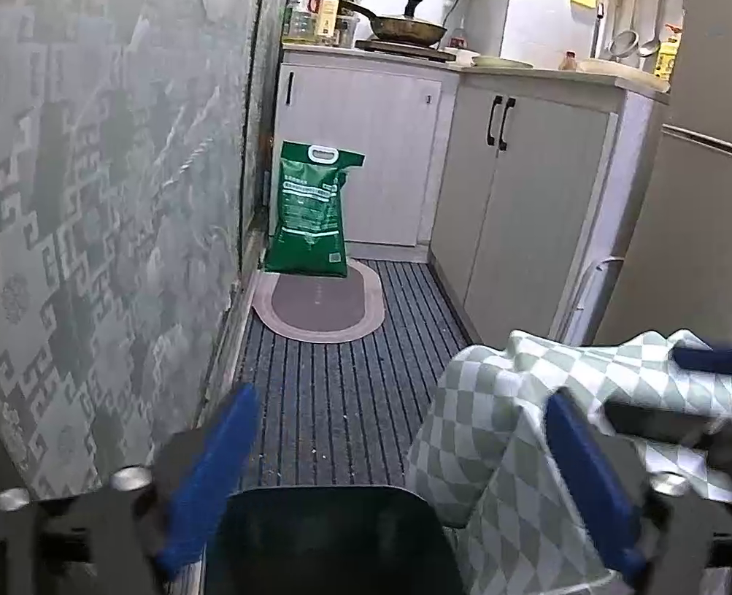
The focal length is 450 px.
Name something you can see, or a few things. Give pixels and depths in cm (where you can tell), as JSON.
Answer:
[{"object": "green bag", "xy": [314, 212], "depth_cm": 140.2}, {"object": "oval mat", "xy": [321, 303], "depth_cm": 130.9}, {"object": "green-and-white checked cloth", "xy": [518, 445], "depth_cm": 30.0}, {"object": "frosted glass sliding door", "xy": [95, 139]}, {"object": "dark teal trash bin", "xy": [328, 526], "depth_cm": 43.6}]

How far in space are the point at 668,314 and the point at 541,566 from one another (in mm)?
480

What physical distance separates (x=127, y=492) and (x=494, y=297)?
103.3 centimetres

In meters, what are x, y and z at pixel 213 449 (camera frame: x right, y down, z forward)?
(-0.034, 0.033, 0.091)

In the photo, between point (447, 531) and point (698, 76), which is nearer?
point (447, 531)

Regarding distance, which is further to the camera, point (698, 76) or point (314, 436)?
point (314, 436)

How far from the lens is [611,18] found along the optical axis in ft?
3.862

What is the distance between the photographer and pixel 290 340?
112.2 centimetres

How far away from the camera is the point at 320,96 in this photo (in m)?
1.337

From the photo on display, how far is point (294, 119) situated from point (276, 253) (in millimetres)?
442

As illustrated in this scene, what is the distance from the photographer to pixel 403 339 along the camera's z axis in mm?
1202

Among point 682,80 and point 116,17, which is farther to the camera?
point 682,80

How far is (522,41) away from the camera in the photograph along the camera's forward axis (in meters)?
1.277

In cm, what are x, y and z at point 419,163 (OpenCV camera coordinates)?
(17.9, -45.7, 147.3)

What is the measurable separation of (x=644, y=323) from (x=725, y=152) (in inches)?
11.92

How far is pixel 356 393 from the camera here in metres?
0.980

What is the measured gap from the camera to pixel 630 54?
109.6 cm

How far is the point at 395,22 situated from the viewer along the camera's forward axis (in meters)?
1.432
